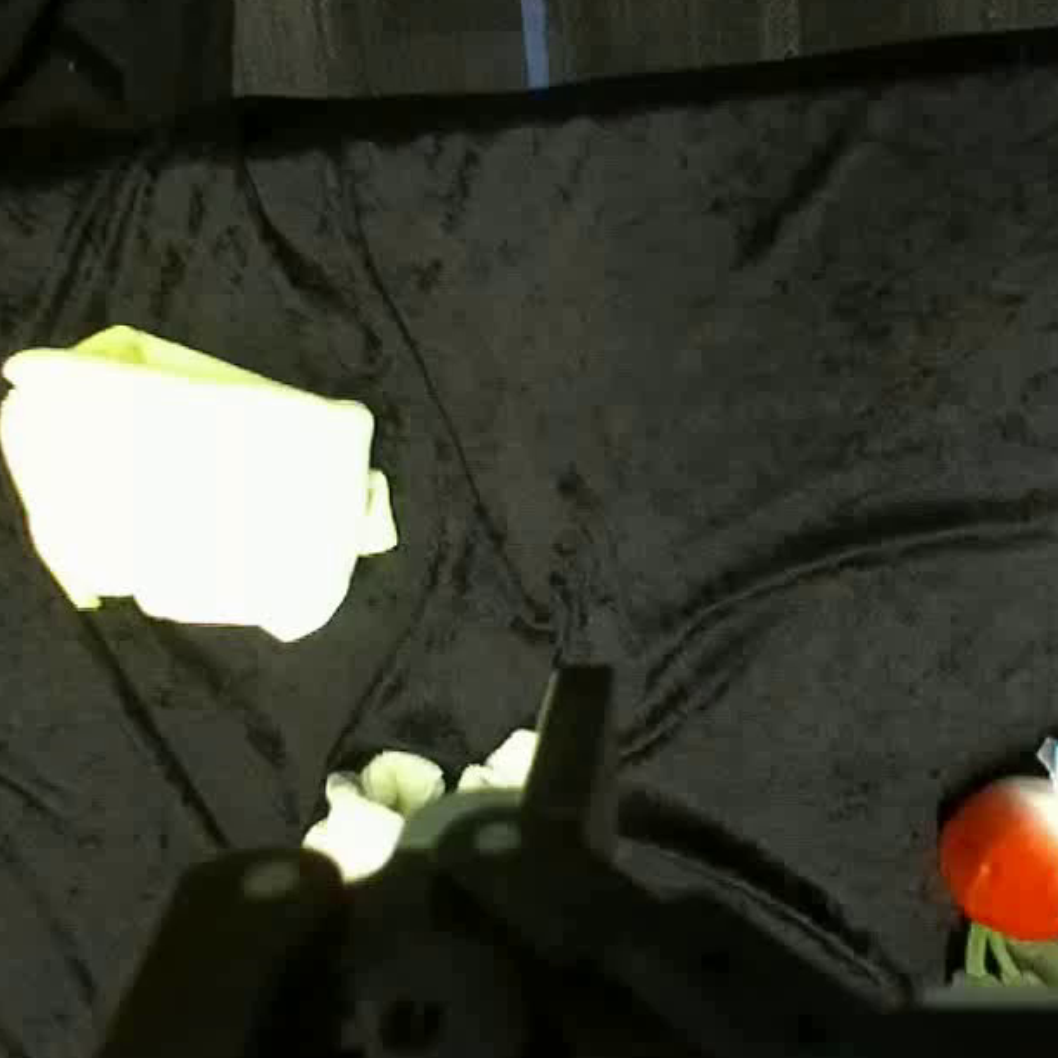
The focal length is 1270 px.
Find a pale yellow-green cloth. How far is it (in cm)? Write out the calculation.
Pixel: (189, 487)
Edge pixels: (1, 452), (392, 514)
Apparent size = √((392 − 1)² + (514 − 452)²) = 396 px
Physical size ≈ 17.0 cm
Distance from the camera = focal length × physical size ÷ apparent size = 1270 × 17.0 ÷ 396 = 54.5 cm
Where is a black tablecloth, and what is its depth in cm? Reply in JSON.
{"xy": [906, 340], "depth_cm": 58.5}
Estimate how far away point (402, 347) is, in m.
0.572
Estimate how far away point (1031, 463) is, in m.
0.609
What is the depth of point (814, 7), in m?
1.325
